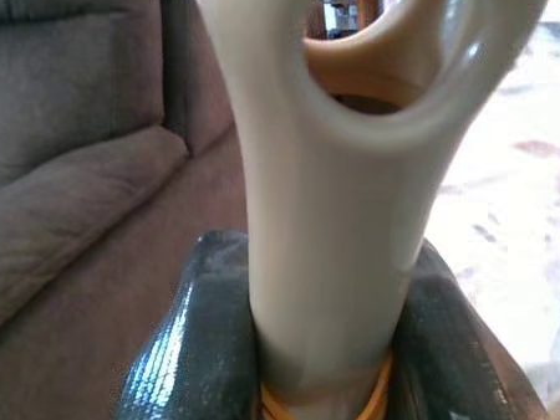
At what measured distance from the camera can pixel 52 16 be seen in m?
0.772

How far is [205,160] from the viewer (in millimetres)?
878

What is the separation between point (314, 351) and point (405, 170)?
3.1cm

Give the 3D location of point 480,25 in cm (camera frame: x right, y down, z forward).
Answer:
(2.7, -2.5, 7.0)

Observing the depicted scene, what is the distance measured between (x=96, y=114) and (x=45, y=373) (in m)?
0.390

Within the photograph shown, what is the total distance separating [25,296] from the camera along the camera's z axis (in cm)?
58.9

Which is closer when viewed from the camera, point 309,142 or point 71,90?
point 309,142

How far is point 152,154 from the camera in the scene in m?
0.798

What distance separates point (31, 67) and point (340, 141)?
0.851 m

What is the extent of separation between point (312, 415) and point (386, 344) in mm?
15

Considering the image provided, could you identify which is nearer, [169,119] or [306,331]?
[306,331]

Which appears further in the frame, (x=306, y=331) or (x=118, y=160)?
(x=118, y=160)

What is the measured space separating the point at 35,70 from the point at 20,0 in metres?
0.103

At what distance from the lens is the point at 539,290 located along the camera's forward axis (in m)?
1.100

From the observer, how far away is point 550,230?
125.1 cm

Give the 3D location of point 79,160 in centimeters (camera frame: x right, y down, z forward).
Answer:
(-30.6, -7.5, 76.7)

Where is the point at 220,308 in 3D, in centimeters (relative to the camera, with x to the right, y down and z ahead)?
(-0.8, 1.3, 6.5)

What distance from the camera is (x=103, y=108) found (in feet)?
2.584

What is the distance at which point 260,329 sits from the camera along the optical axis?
2.58 inches

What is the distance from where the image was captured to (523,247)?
47.92 inches

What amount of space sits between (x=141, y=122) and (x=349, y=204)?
787 millimetres
